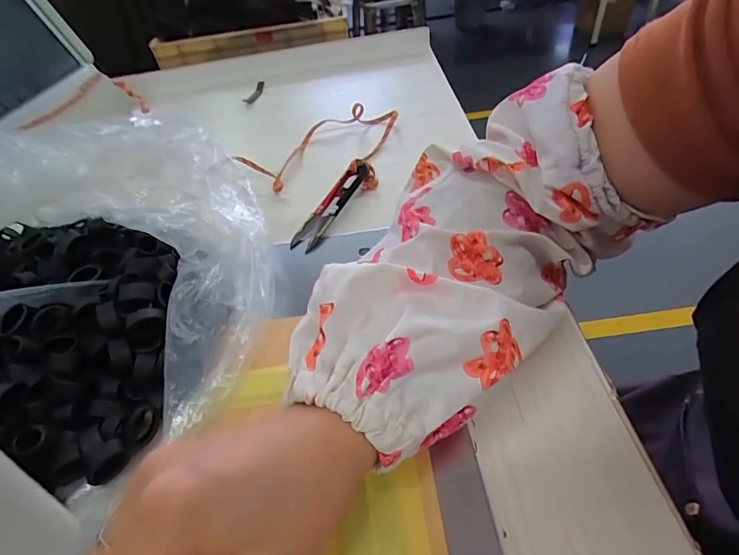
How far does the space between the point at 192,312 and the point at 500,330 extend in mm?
169

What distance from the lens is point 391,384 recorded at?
176 mm

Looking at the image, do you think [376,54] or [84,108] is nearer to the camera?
[84,108]

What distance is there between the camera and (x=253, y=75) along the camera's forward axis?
579 millimetres

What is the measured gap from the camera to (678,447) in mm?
320

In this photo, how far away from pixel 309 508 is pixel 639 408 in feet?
1.100

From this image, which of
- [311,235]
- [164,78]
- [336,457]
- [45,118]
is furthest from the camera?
[164,78]

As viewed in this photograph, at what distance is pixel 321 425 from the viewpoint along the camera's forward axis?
0.566 ft

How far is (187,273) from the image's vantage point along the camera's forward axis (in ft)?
0.878

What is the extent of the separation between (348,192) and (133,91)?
346mm

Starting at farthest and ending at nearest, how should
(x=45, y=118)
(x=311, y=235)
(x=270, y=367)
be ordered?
(x=45, y=118) > (x=311, y=235) > (x=270, y=367)

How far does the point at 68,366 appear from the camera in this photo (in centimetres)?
23.7

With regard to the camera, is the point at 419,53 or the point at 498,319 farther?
the point at 419,53

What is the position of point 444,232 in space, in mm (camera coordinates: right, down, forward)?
(38, -23, 221)

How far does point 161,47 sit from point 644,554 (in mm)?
2138

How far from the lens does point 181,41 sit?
1.740 m

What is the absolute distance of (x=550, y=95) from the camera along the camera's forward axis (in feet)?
0.753

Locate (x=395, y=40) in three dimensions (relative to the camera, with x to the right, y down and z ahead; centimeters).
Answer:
(3.2, -29.2, 53.8)

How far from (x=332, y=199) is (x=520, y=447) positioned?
232 mm

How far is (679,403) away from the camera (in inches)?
14.45

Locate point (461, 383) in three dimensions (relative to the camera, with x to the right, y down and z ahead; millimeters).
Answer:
(39, 45, 185)

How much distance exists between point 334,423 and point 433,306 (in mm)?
64

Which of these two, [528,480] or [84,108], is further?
[84,108]
